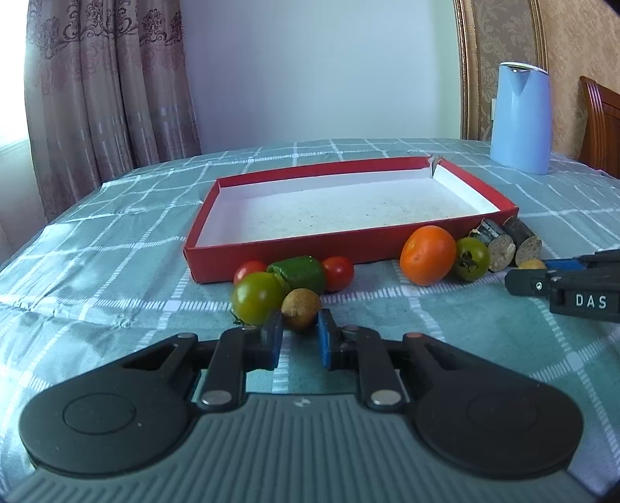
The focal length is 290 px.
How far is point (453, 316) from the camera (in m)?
0.170
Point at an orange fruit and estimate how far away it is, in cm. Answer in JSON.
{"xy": [429, 252], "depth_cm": 18.7}
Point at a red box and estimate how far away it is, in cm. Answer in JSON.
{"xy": [367, 205], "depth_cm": 33.1}
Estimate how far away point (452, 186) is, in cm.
35.0
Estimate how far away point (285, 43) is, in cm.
101.5
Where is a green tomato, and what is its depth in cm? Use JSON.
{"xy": [259, 294], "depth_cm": 17.1}
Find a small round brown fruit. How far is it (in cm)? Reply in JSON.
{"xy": [300, 308], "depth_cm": 14.9}
